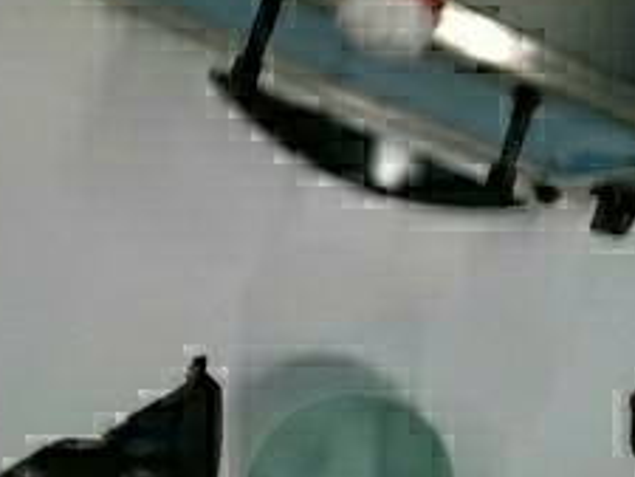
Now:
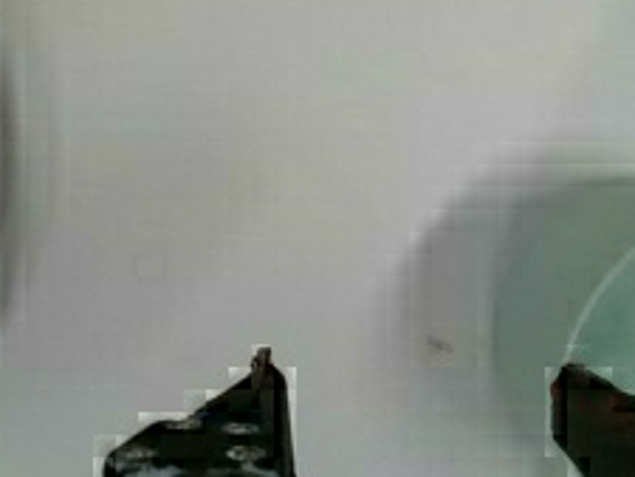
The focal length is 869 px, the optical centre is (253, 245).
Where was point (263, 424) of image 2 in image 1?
on the gripper
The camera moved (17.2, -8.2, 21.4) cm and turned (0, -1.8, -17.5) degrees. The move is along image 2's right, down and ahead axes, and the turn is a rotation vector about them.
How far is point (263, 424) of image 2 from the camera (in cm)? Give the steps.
In image 1: it moves with the camera, so can't triangulate
Depth by eye ≈ 13.2 cm
